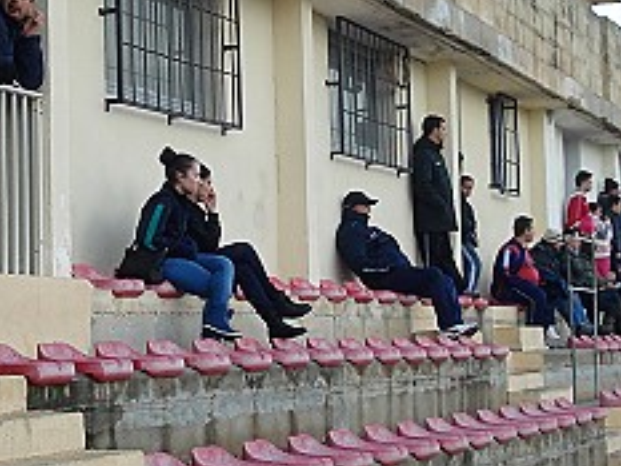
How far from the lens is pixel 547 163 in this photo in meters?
18.4

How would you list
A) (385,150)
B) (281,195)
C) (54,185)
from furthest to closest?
(385,150)
(281,195)
(54,185)

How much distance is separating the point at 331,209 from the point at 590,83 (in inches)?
310

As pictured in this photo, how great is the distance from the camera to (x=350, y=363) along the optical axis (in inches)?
333

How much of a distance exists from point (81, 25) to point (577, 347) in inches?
279

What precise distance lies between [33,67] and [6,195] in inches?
26.2

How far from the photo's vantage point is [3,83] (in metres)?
7.72

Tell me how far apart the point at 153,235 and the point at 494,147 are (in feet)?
28.8

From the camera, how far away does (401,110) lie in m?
14.2

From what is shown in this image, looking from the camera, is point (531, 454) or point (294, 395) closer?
point (294, 395)

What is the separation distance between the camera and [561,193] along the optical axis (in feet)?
62.9

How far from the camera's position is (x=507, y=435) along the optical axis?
932 centimetres

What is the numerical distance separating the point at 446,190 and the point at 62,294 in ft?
23.9

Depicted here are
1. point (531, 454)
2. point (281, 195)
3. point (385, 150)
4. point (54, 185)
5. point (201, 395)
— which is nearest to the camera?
point (201, 395)

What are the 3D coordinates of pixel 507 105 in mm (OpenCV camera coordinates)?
(2104, -1372, 17476)

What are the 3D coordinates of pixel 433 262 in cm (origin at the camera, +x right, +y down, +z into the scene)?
(109, 26, 1454)

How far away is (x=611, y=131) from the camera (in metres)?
20.8

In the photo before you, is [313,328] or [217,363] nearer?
[217,363]

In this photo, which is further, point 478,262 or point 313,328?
point 478,262

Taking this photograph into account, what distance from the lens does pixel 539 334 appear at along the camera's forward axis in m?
13.8

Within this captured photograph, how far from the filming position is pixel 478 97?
16.7m

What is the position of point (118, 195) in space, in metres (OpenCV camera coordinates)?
(-1.13, -0.22, 9.43)

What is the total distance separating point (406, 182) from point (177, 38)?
4.42 m
